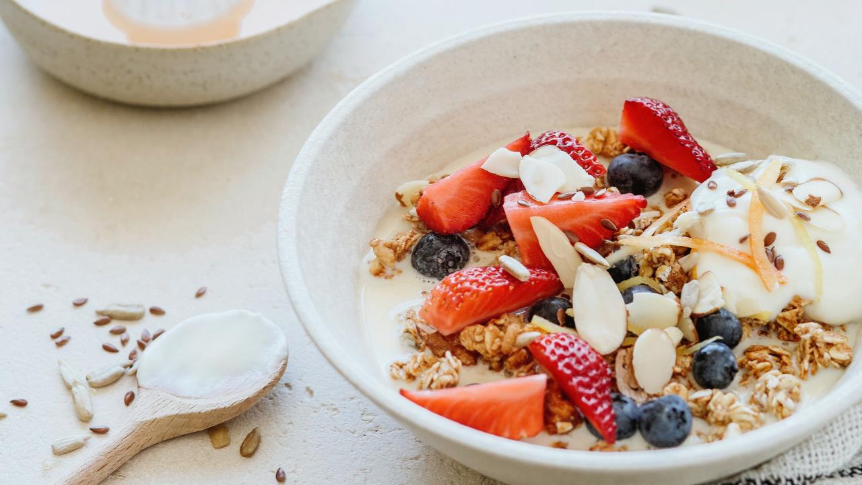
Q1. Give me the width of the sliced almond at pixel (x=598, y=309), please.
A1. 0.013 metres

Q2. Give me the width of the blueberry at pixel (x=440, y=254), please.
A2. 0.015 metres

Q3. What's the z-distance of the blueberry at pixel (x=440, y=254) from the camera?
A3. 0.332 metres

Q4. Find the real distance, not the image one, between the blueberry at pixel (x=440, y=254) and the wooden spoon at pixel (x=167, y=423).
A4. 0.082 metres

